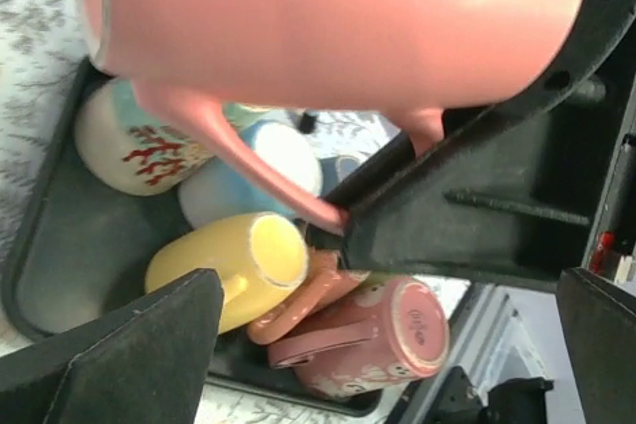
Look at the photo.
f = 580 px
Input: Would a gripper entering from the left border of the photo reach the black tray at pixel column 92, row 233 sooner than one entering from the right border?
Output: yes
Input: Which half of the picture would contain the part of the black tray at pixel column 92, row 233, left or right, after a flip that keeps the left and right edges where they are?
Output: left
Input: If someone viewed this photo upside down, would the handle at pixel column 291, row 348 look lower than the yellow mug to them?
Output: no
